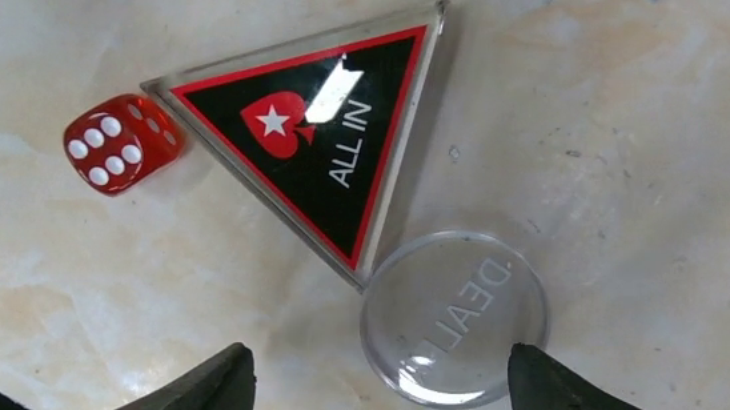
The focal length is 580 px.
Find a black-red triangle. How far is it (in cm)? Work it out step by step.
Location: (323, 179)
Edges: (298, 57), (351, 268)
Size in the image = √((351 − 298)² + (268 − 57)²) = 218 px
Real size ≈ 5.1 cm
Distance = focal length × real size / size in the image = 580 × 5.1 / 218 = 13.6 cm
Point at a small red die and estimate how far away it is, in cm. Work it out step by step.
Location: (123, 139)
Edges: (76, 168), (165, 115)
Size in the image = √((165 − 76)² + (168 − 115)²) = 104 px
Real size ≈ 2.3 cm
Distance = focal length × real size / size in the image = 580 × 2.3 / 104 = 12.8 cm
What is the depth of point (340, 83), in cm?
12.8
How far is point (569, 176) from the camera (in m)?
0.141
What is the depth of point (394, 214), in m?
0.145
